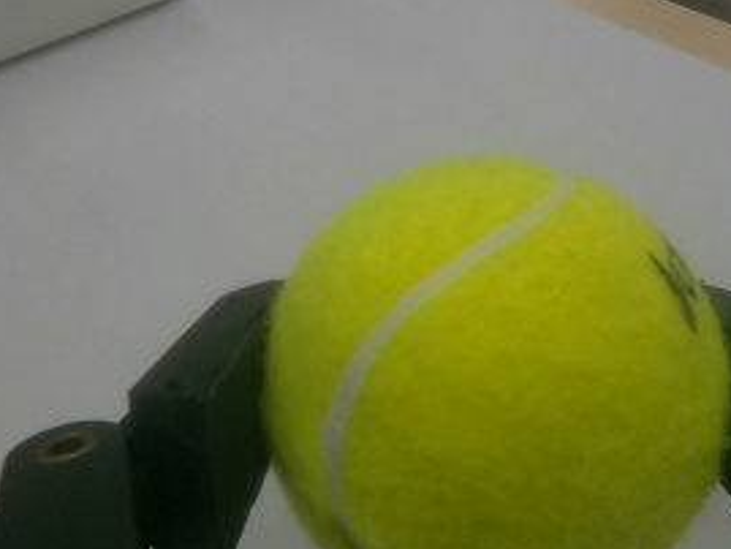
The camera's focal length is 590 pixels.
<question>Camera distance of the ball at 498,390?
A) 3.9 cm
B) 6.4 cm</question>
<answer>B)</answer>
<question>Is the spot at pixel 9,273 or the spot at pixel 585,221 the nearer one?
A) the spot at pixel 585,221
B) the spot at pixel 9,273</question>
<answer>A)</answer>
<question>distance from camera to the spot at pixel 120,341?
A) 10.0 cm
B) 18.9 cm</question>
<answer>B)</answer>
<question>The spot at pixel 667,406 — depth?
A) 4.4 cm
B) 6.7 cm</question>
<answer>B)</answer>
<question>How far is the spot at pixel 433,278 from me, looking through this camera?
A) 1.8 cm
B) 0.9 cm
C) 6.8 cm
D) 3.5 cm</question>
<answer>C)</answer>
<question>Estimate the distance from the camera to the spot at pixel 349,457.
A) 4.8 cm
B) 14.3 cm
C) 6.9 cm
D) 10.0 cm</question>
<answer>C)</answer>
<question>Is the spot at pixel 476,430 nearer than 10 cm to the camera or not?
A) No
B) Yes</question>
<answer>B)</answer>
